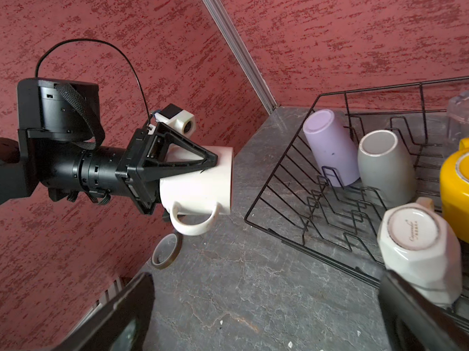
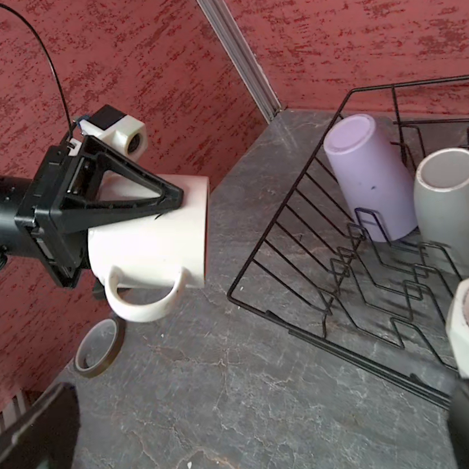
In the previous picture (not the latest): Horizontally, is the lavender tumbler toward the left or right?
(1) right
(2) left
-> 1
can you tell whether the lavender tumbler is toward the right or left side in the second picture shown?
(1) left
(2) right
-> 2
